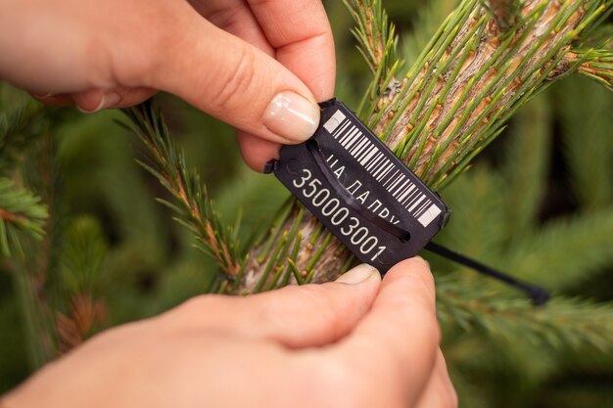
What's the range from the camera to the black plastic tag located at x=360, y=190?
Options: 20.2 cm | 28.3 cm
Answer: 20.2 cm
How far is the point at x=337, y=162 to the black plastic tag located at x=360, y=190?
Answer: 0.9 cm
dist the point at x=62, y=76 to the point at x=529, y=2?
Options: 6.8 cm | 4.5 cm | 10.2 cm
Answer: 10.2 cm
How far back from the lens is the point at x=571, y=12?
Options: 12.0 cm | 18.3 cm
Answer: 18.3 cm
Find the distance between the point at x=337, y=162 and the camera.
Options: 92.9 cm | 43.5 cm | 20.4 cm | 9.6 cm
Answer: 20.4 cm
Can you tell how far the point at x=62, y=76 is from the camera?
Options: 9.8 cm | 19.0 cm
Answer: 19.0 cm
